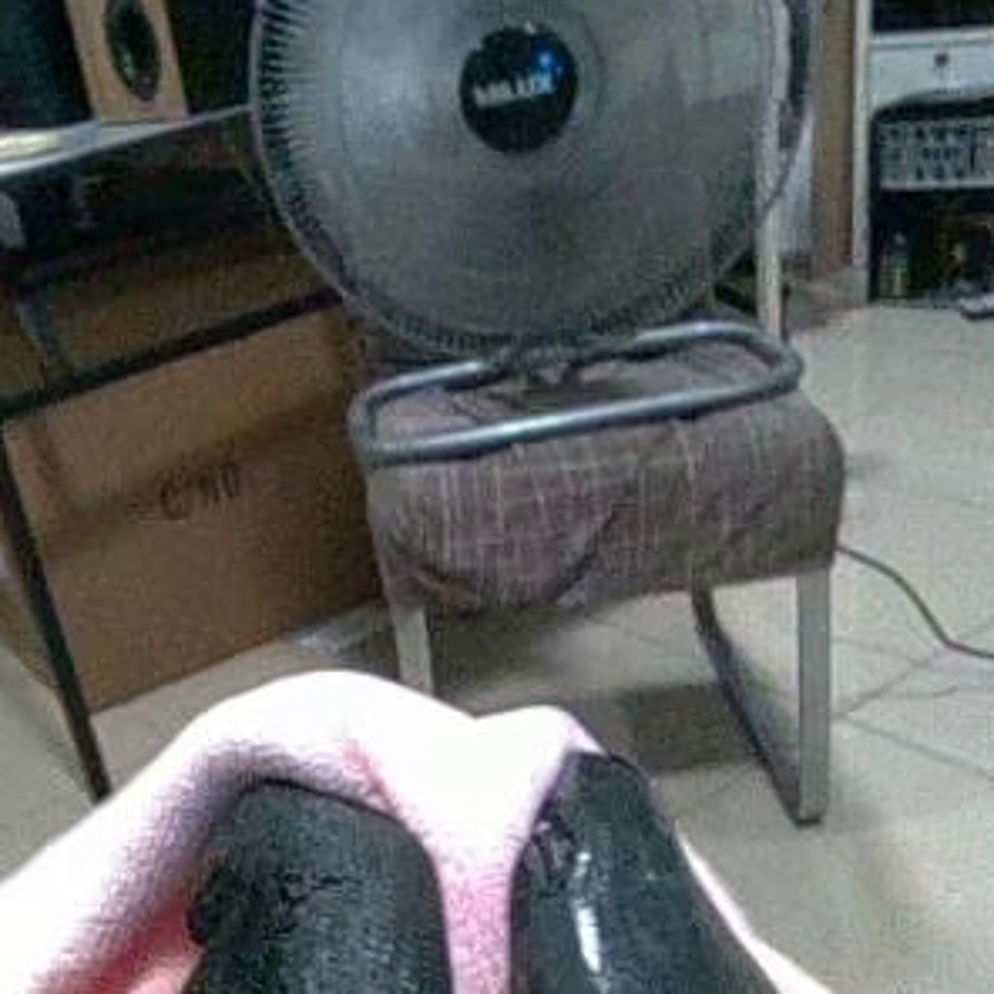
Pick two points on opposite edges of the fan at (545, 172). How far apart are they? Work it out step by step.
Real span: about 42.7 cm
Opposite edges: (266, 172), (757, 172)
Apparent span = 757 - 266 = 491 px
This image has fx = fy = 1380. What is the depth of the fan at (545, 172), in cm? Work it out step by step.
Depth = focal length * real span / apparent span = 1380 * 42.7 / 491 = 120.0 cm
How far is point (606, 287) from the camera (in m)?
1.239
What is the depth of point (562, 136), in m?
1.107
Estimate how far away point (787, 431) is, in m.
1.134
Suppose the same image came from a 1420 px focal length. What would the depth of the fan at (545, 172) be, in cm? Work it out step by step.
Depth = focal length * real span / apparent span = 1420 * 42.7 / 491 = 123.5 cm
